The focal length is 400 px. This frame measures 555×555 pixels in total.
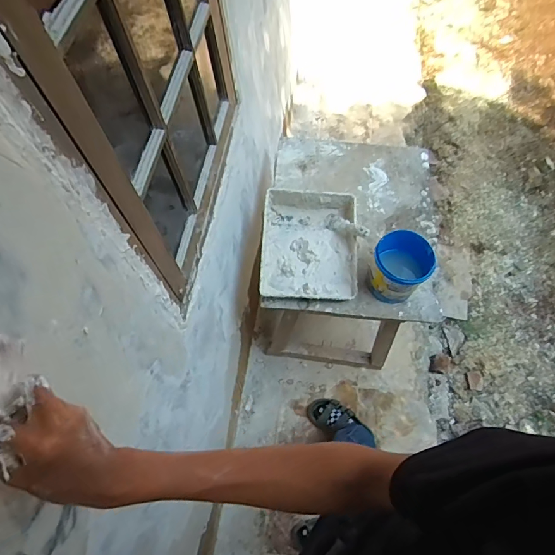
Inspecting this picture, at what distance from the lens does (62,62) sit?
0.456 m

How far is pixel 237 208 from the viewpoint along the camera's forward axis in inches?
49.45

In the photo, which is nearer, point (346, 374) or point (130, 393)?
point (130, 393)

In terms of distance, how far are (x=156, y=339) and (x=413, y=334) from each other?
4.044 feet

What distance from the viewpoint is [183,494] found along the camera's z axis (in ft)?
1.246

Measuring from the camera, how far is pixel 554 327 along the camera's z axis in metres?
1.827

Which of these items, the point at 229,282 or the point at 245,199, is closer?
the point at 229,282

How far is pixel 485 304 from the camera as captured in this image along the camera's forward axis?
186.5 cm

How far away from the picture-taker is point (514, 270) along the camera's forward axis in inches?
77.93

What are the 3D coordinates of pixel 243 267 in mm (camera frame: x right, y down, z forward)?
(-114, -33, 1401)

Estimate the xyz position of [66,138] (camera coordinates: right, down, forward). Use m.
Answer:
(-0.229, -0.151, 0.475)

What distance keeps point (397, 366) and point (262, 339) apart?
22.39 inches

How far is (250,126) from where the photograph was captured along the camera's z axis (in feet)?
4.362

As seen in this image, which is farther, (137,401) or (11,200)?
(137,401)

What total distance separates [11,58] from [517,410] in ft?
6.420

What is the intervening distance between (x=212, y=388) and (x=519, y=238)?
1.842 m

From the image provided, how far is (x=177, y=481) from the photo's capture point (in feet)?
1.244

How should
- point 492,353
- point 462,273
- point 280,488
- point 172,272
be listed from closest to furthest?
point 280,488 < point 172,272 < point 492,353 < point 462,273

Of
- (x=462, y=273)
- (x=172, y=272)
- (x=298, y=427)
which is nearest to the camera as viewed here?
(x=172, y=272)

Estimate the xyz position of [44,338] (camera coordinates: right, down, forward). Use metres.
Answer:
(-0.246, 0.066, 0.448)

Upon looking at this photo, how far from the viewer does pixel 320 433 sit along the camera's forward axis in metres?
1.468

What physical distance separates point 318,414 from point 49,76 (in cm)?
133.8

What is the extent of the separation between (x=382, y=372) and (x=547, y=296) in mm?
1037
